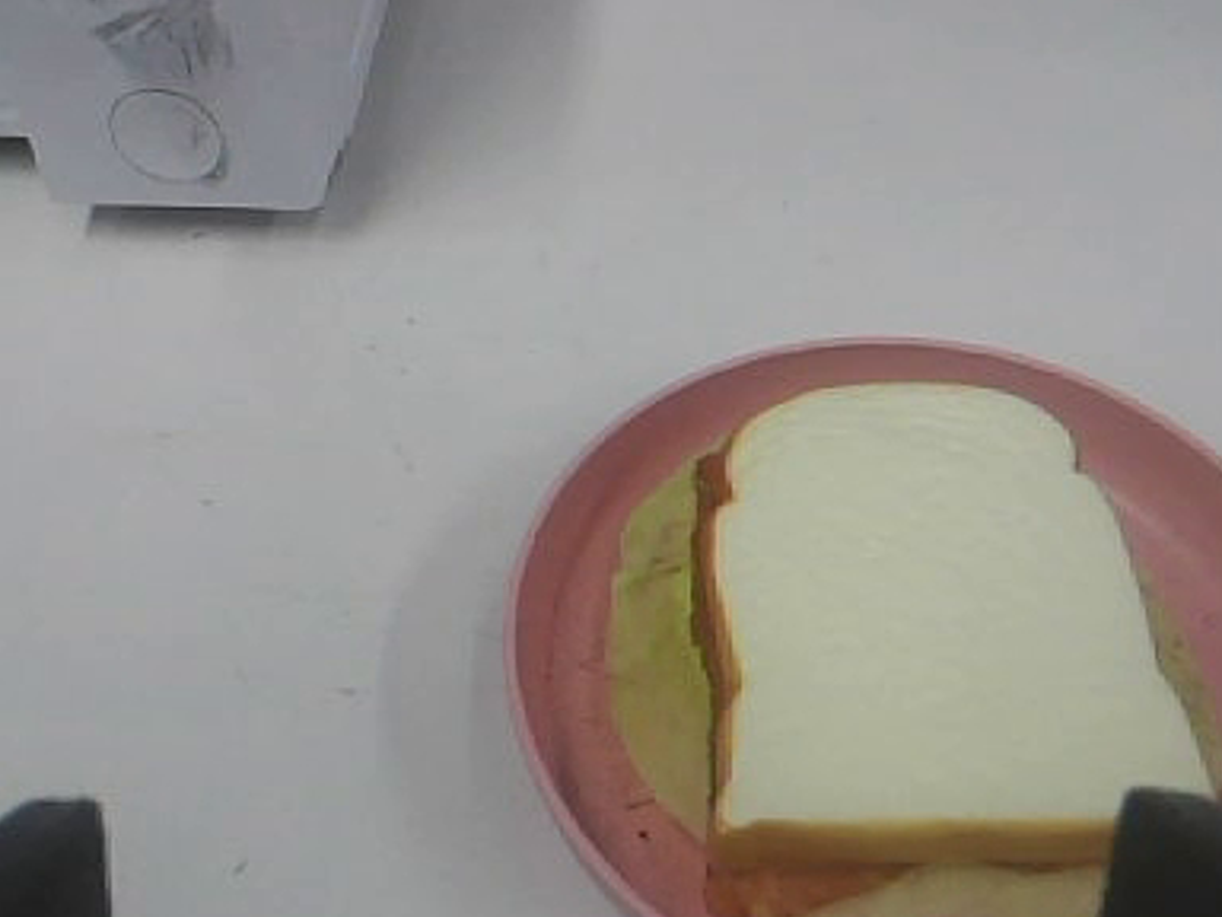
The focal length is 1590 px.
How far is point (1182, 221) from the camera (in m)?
0.548
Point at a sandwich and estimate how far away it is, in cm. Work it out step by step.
Location: (940, 625)
Edges: (672, 805), (1135, 569)
Size in the image = √((1135 - 672)² + (805 - 569)²) = 520 px
Actual size ≈ 12.5 cm
Depth = focal length × actual size / size in the image = 1590 × 12.5 / 520 = 38.2 cm
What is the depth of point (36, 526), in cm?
46.2
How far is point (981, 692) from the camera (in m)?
0.363
